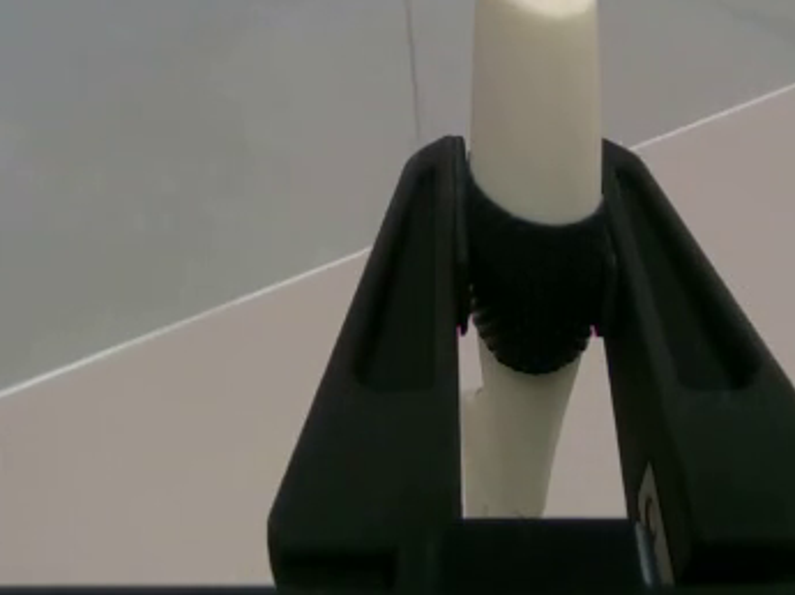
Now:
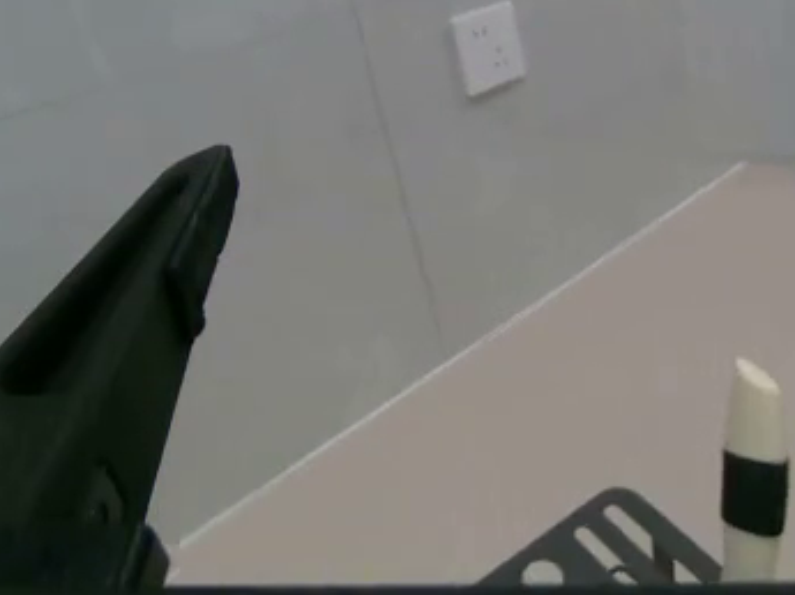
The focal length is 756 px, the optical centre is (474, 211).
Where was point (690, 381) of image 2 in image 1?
hidden
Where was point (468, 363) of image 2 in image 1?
hidden
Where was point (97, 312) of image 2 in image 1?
on the gripper
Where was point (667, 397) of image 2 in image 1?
hidden
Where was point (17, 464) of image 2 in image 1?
on the gripper
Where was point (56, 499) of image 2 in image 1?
on the gripper
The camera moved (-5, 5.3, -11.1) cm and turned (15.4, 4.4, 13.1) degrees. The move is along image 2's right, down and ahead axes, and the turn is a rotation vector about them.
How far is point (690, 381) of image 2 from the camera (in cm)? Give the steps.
Same point in image 1: hidden, so can't triangulate
Depth by eye ≈ 74.5 cm
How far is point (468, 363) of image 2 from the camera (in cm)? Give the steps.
Same point in image 1: hidden, so can't triangulate
Depth by eye ≈ 85.8 cm
